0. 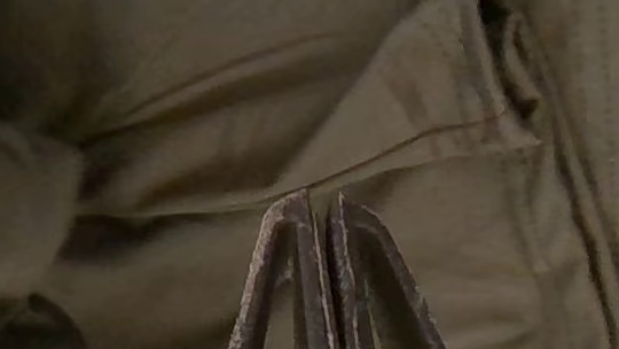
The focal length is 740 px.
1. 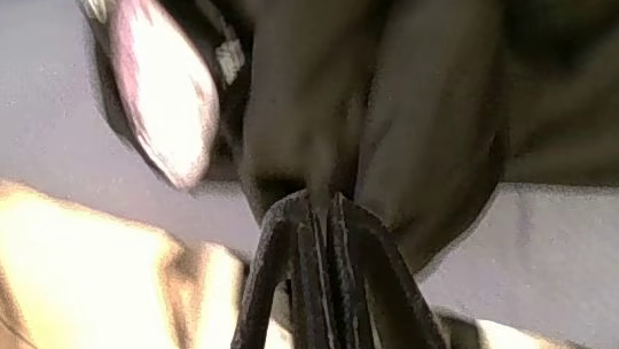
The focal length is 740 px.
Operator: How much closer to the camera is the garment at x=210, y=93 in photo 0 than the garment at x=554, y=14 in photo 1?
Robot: 2.1 in
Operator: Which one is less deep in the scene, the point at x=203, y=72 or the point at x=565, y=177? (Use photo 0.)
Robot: the point at x=565, y=177
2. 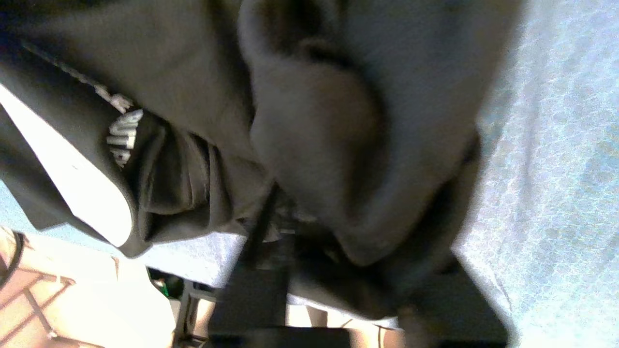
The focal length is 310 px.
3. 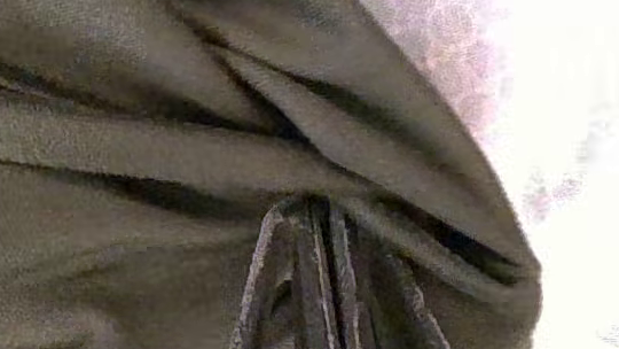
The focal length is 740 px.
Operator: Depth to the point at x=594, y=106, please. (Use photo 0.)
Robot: about 7.9 in
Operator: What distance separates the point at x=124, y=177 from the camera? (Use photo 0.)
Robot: about 10.3 in
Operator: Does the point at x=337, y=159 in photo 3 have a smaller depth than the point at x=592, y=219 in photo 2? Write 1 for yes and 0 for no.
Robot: 1
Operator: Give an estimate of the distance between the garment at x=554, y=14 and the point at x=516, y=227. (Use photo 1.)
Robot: about 4.3 in
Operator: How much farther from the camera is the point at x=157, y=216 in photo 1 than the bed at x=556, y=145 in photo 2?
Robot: 13.0 in
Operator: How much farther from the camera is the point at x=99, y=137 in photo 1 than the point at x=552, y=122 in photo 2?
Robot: 12.4 in
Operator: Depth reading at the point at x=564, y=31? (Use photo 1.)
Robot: about 11.9 in
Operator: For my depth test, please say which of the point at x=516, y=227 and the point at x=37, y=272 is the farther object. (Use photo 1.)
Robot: the point at x=37, y=272
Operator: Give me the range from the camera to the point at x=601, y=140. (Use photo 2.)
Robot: about 5.7 in
